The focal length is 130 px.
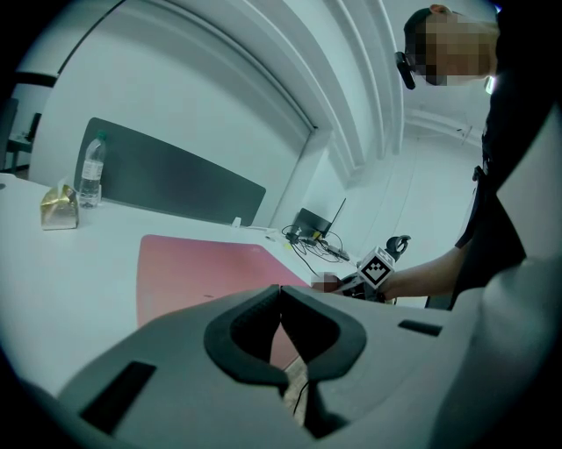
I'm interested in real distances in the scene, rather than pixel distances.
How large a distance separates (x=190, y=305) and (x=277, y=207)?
1.102 m

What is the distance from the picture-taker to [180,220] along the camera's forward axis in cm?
43.8

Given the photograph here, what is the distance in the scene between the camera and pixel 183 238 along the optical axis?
1.135 feet

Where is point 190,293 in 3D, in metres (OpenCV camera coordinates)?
(-0.167, 0.128, 0.196)

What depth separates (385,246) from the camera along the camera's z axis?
1540mm

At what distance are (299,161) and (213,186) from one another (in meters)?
0.920

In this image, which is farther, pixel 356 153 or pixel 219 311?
pixel 356 153

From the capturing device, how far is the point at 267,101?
741mm

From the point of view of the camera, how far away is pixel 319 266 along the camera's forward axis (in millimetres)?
687

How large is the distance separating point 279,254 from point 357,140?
1.645 m

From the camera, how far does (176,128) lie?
1.546 ft

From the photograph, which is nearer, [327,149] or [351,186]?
[327,149]

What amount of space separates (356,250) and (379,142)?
1426mm

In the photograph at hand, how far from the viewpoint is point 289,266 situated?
1.711ft

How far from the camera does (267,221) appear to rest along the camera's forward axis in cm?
121.7

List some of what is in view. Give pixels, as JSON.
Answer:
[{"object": "gold packet", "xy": [58, 209]}, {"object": "clear bottle", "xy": [91, 171]}]

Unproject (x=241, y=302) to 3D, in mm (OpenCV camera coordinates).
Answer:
(-26, 50, 74)

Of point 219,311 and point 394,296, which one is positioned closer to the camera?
point 219,311
